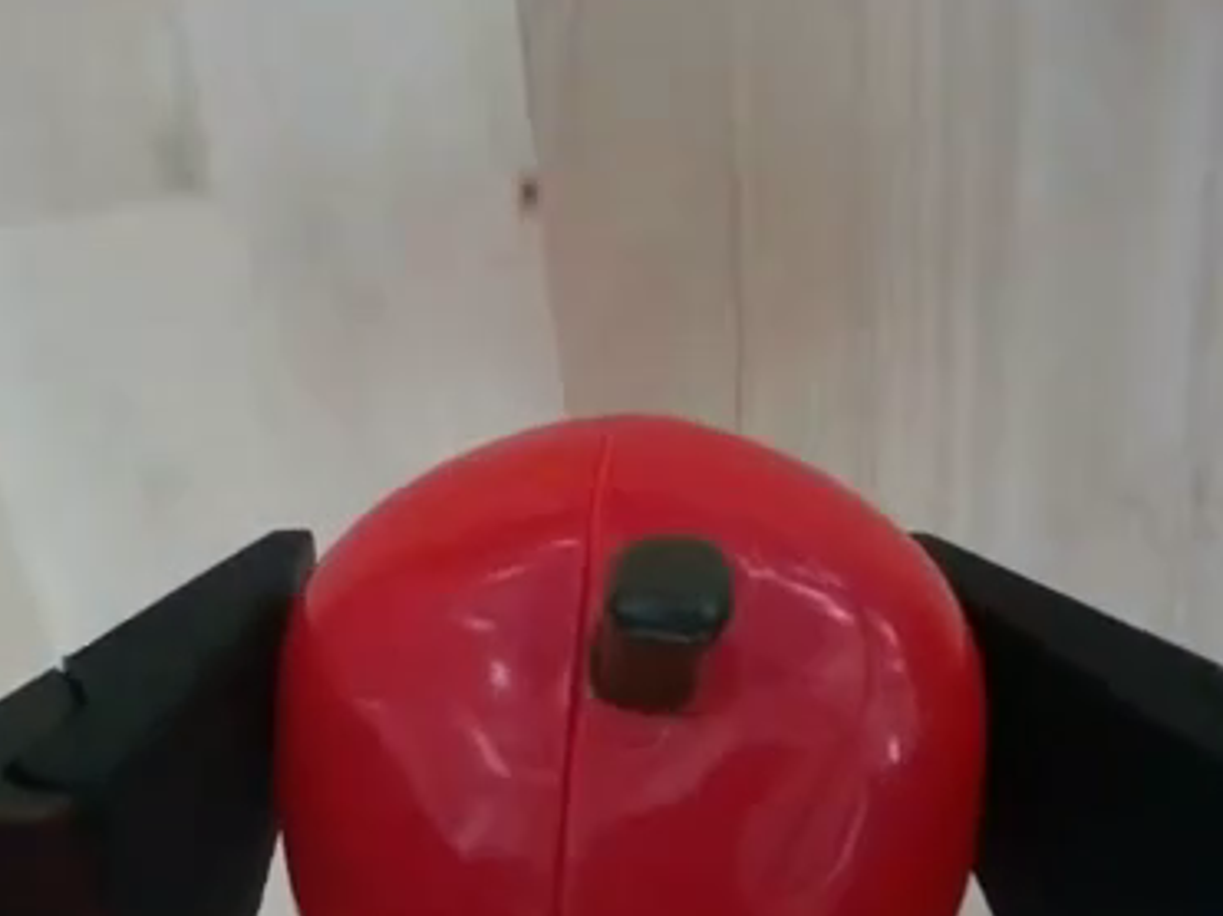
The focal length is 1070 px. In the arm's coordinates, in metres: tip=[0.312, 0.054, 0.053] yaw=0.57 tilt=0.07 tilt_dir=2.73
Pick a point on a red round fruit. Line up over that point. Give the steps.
Red round fruit: pixel (631, 729)
Going straight down, the gripper lands at: (618, 591)
Error right in the image: about -0.001 m
Error up in the image: about 0.008 m (as if seen from straight overhead; perspective puts the point's pixel below the landing spot)
Image right, in the arm's axes = (cos(yaw), sin(yaw)) = (cos(0.57), sin(0.57)) = (0.842, 0.540)
Image up, in the arm's axes = (-sin(yaw), cos(yaw)) = (-0.540, 0.842)
Move = error right * image right + error up * image up = -0.001 * (0.842, 0.540) + 0.008 * (-0.540, 0.842) = (-0.005, 0.006) m
Goal = tip + move = (0.312, 0.054) + (-0.005, 0.006) = (0.307, 0.060) m
Length of the move = sqrt((-0.005)^2 + 0.006^2) = 0.008 m
Already lined up (within 0.02 m)? 0.008 < 0.02, so yes
